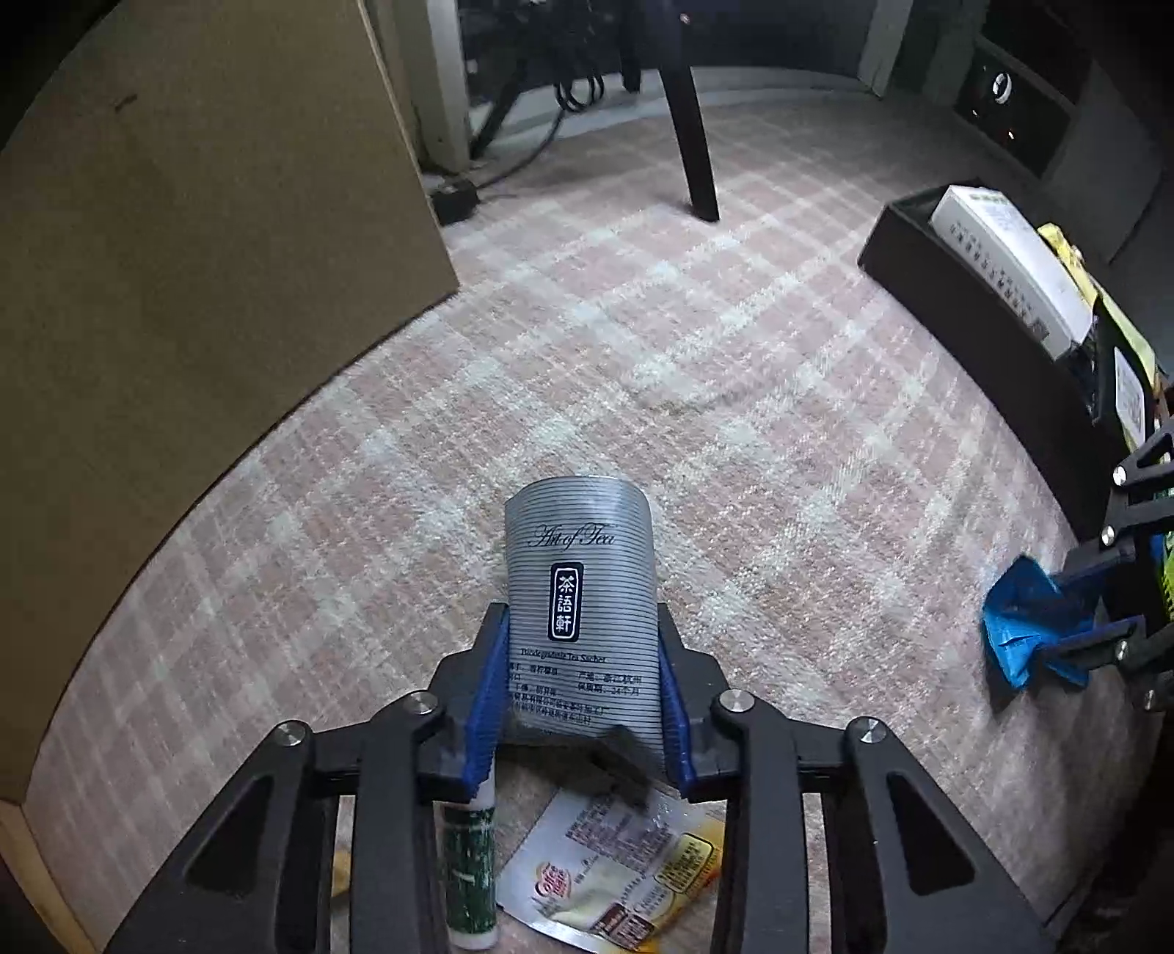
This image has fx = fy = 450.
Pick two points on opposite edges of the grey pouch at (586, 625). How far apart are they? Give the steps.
Real span ≈ 3.5 cm
Edges: (510, 625), (657, 625)
Apparent span = 657 - 510 = 147 px
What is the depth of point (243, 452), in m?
0.15
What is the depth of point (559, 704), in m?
0.09
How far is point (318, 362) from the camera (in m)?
0.16
